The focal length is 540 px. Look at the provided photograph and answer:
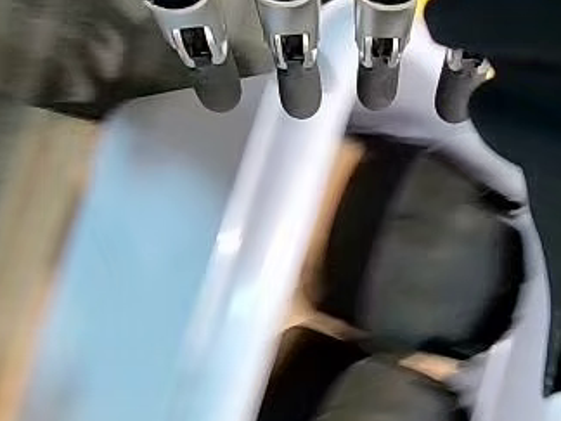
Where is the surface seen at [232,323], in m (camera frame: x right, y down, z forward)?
(-0.017, 0.042, 0.201)

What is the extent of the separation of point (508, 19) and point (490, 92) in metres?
0.01

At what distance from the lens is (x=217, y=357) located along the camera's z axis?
0.20m

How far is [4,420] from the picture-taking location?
1.551 ft

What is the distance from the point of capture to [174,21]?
131mm

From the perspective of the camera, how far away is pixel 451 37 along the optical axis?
0.07 metres

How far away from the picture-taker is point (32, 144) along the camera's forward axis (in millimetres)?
615

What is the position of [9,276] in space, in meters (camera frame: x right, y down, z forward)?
(-0.267, 0.066, 0.565)

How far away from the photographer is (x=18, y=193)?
616 mm

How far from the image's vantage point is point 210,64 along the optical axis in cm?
14.8

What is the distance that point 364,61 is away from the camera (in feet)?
0.52

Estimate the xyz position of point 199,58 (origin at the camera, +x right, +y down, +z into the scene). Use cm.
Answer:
(-2.1, -4.0, 14.6)

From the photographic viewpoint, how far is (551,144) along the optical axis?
5.8cm
